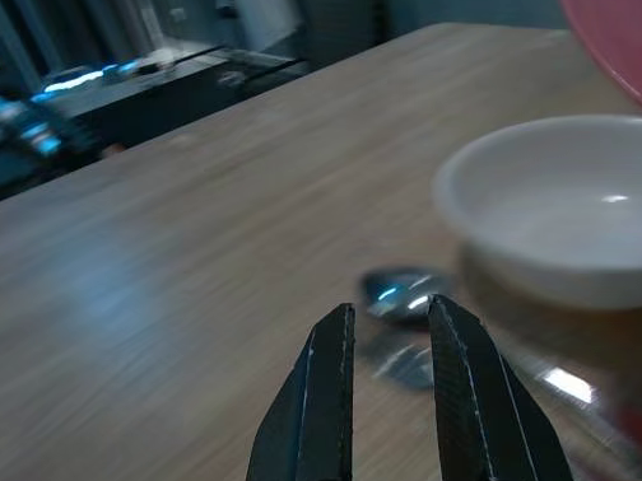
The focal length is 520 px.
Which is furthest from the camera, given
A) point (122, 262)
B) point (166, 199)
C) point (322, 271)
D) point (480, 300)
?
point (166, 199)

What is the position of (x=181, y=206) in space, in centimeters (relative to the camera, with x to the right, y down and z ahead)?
(-11.9, -2.9, 45.7)

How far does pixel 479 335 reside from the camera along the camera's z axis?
8.8cm

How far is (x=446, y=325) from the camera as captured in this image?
9.4cm

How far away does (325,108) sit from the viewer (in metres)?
0.607

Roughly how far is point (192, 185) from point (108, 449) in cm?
28.4

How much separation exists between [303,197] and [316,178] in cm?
3.3

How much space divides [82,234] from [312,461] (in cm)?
43.3

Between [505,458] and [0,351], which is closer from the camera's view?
[505,458]

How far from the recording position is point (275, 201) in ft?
1.416

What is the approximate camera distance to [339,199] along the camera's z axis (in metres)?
0.412

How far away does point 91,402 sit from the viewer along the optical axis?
27.9 cm

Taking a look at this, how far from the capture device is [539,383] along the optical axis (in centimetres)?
23.1

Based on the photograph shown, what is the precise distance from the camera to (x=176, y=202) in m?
0.467

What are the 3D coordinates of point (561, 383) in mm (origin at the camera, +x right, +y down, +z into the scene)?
(108, 65, 228)

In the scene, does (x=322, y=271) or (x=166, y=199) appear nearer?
(x=322, y=271)

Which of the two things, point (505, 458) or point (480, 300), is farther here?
point (480, 300)

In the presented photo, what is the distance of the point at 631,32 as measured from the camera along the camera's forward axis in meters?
0.132

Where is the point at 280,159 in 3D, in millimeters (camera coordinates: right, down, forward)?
(-37, -77, 502)

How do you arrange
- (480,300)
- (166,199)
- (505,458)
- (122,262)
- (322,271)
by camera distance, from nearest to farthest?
(505,458) < (480,300) < (322,271) < (122,262) < (166,199)

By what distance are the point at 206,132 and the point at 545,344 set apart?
0.467m

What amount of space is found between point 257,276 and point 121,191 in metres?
0.236

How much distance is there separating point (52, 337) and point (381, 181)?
0.257 meters
